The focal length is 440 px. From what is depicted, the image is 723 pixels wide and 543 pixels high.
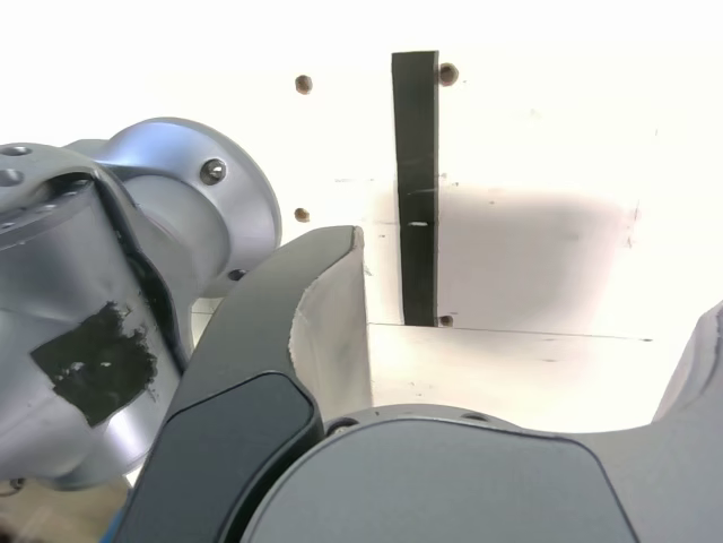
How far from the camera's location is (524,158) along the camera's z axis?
20.4 cm

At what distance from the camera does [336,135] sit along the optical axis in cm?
21.4

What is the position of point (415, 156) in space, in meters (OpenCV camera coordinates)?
(0.027, -0.056, 0.213)

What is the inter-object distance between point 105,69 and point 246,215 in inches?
3.85

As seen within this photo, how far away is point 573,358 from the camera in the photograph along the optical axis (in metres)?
0.262

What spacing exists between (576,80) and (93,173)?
190 millimetres

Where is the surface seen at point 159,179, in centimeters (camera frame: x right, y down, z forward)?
(-9.5, -4.4, 21.0)

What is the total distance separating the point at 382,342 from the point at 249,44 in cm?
18.2

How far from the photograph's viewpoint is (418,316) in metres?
0.265

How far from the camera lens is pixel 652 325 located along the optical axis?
24.0 centimetres

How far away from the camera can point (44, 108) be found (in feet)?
0.760

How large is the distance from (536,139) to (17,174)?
198 millimetres

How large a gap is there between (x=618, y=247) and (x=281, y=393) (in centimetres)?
20.8

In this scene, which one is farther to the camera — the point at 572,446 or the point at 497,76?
the point at 497,76

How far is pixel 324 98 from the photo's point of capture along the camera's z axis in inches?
8.09

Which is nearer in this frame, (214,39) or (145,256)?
(145,256)

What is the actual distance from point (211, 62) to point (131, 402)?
0.503ft

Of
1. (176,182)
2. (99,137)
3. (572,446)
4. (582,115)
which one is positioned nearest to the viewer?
(572,446)

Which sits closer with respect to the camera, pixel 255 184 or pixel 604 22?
pixel 604 22

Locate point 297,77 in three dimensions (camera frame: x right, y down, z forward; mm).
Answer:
(-28, -89, 202)

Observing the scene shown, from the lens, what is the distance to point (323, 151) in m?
0.219

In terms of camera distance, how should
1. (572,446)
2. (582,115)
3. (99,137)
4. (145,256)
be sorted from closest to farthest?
(572,446), (145,256), (582,115), (99,137)

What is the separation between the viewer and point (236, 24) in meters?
0.194
